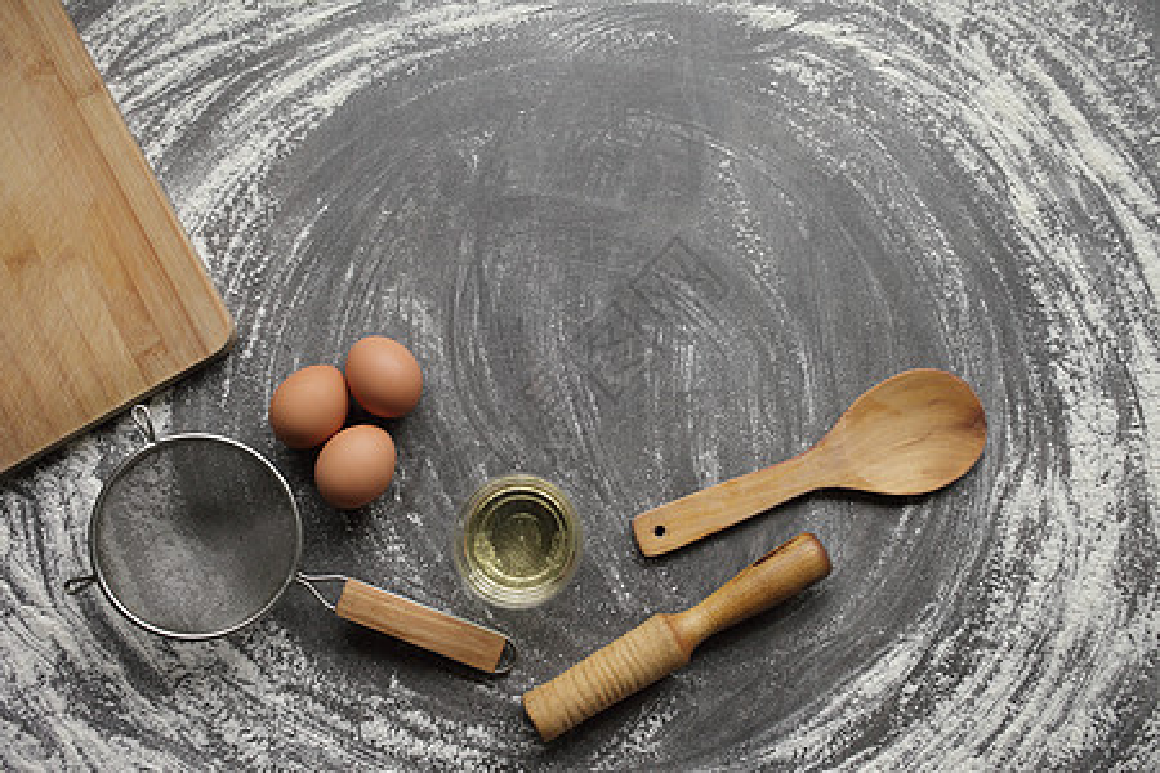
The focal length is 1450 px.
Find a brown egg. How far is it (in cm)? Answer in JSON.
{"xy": [354, 467], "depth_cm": 92.6}
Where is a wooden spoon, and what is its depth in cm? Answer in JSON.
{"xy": [844, 459], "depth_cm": 97.6}
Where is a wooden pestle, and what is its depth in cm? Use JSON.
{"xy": [671, 637], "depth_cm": 93.9}
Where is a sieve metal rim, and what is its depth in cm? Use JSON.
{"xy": [137, 459], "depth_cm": 95.7}
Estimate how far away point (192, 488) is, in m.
0.97
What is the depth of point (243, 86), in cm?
99.7
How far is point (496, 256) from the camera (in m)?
0.99
